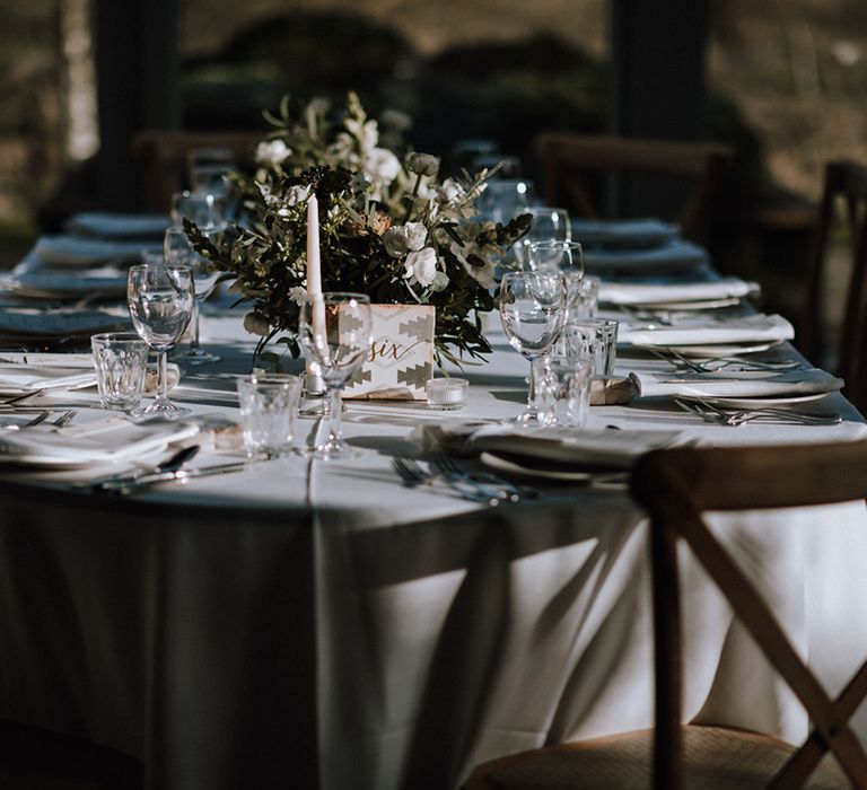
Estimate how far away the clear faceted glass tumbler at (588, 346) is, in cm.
324.6
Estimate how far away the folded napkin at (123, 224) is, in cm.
453.5
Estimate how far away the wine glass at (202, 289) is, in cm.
351.7
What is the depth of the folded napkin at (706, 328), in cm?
348.0
